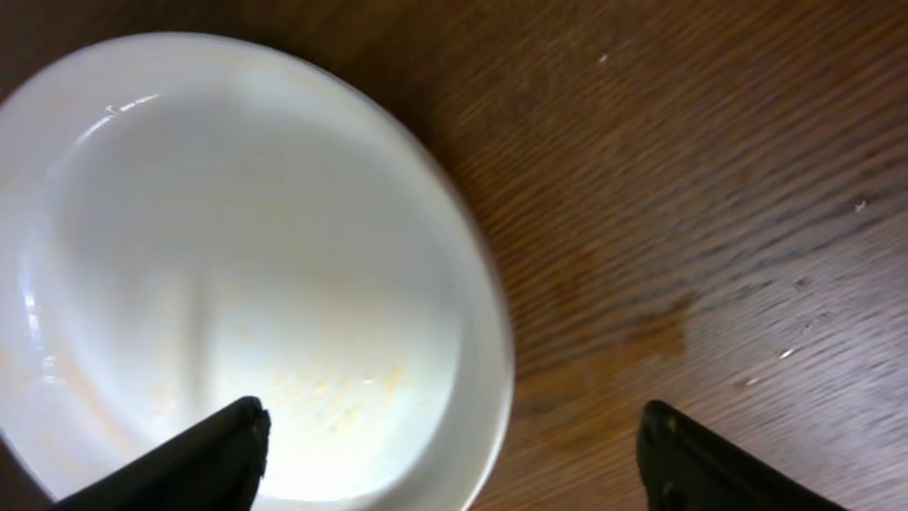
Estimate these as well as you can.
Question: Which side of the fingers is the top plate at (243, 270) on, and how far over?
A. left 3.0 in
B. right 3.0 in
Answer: A

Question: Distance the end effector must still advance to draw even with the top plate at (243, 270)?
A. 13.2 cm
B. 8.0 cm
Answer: B

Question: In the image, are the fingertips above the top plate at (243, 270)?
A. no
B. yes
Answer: A

